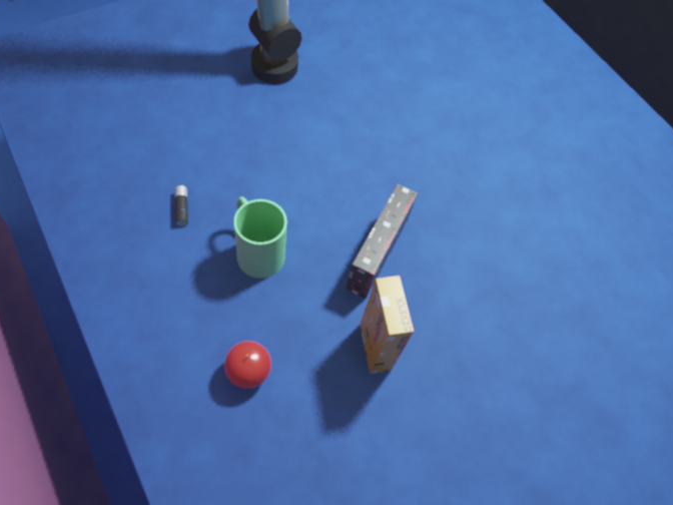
(1) checking depth order, the surface at column 262, row 79 or the battery seen at column 181, row 206 nearer the camera?
Solution: battery seen at column 181, row 206
(2) If you measured straight from the mug seen at column 259, row 228 to the battery seen at column 181, row 206 with a ruler, what would you get? In cm, please. Number only.
Solution: 14.1
(3) Ranking the mug seen at column 259, row 228 and the box seen at column 386, row 325 by distance from the camera, which comes out farther?
Solution: mug
(4) How far is the surface at column 366, row 333 from me, looking through this camera? In cm, please. Number only.
Solution: 92.5
(5) Give me the depth of the surface at column 395, row 226. In cm, please. Number only.
Solution: 95.8
